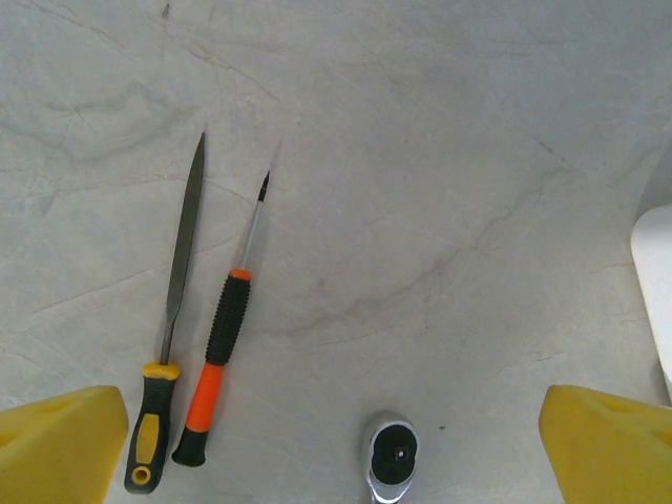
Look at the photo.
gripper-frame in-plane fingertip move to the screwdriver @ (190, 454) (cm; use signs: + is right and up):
(-6.7, -9.8)
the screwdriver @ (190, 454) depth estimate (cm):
19.3
